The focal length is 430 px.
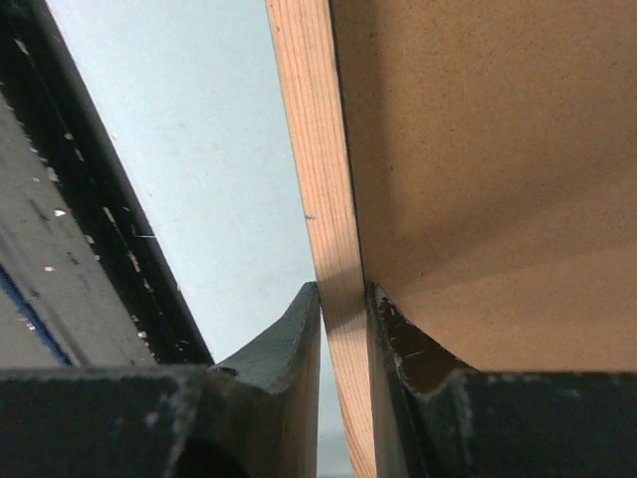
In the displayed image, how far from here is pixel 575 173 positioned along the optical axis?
16.6 centimetres

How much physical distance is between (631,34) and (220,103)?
0.159 metres

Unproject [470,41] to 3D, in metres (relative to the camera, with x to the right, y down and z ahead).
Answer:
(0.052, -0.068, 0.143)

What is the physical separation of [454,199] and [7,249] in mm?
230

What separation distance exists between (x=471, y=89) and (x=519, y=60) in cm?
1.9

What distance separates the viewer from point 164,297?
10.09 inches

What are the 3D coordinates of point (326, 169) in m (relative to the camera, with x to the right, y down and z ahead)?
(0.003, -0.019, 0.117)

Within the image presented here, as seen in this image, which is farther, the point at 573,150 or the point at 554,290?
the point at 554,290

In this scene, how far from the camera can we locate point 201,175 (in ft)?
0.679

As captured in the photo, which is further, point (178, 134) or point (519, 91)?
point (178, 134)

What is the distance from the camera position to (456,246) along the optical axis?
0.581ft

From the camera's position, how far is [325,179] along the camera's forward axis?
11.9 cm

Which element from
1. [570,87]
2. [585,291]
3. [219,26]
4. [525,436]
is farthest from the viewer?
[585,291]

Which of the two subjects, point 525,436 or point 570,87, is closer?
point 525,436

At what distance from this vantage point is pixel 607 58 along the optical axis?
14.6 centimetres

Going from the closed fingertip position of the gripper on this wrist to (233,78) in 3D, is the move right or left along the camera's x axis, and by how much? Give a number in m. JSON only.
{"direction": "left", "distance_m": 0.045}

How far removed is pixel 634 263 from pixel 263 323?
0.632ft

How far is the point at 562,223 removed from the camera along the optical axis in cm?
17.6

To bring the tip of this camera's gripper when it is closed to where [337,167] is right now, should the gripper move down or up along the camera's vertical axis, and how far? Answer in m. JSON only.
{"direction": "up", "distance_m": 0.037}

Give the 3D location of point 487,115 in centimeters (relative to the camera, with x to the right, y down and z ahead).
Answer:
(6.3, -4.6, 15.6)

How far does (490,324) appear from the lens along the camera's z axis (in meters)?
0.198

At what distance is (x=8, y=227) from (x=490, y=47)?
0.242 metres

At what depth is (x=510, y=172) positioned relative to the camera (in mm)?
166

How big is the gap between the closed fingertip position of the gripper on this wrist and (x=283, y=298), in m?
0.096

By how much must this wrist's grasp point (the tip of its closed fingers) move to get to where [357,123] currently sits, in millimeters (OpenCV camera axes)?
(5, -59, 4)

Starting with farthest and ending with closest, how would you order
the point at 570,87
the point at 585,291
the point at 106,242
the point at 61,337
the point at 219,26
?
the point at 61,337, the point at 106,242, the point at 585,291, the point at 219,26, the point at 570,87

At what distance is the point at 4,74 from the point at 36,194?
0.184 ft
